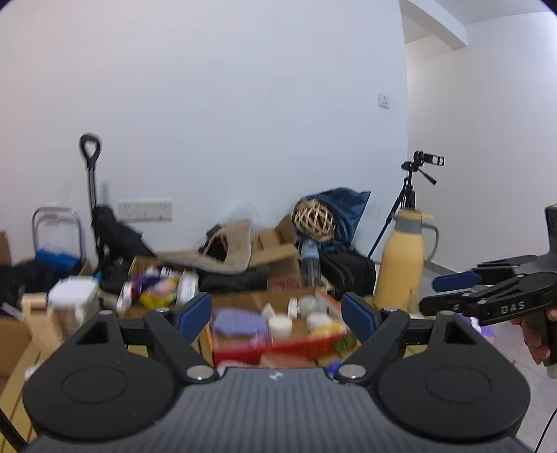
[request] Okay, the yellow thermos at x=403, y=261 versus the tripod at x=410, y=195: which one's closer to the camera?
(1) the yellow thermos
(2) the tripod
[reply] (1) the yellow thermos
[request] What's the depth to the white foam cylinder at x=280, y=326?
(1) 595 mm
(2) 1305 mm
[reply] (1) 595 mm
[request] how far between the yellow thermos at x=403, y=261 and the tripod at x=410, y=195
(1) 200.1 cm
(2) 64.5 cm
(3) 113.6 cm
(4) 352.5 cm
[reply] (2) 64.5 cm
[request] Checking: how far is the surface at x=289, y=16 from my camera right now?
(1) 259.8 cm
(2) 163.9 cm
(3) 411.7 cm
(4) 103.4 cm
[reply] (4) 103.4 cm
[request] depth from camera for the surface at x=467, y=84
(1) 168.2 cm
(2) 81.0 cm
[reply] (1) 168.2 cm
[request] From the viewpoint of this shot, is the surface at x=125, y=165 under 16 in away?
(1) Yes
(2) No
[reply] (2) No
